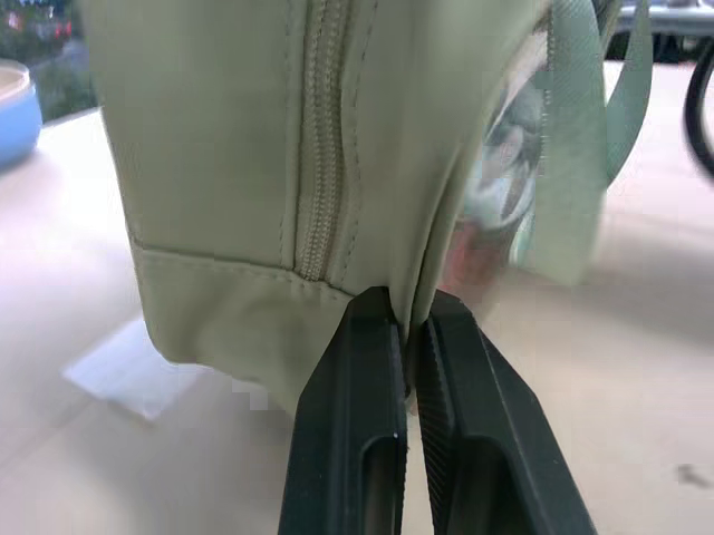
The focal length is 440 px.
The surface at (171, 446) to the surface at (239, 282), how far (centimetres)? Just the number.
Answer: 9.0
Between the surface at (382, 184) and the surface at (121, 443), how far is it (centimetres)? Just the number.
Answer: 15.4
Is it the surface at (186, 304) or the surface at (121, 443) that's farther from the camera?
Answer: surface at (121, 443)
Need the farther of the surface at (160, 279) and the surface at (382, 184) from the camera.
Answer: surface at (160, 279)
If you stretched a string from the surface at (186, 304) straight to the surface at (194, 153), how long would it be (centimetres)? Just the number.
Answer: 4.8
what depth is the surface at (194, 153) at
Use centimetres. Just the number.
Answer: 10.2
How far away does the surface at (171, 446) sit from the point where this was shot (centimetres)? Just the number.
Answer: 16.7
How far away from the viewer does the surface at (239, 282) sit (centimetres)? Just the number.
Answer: 11.9
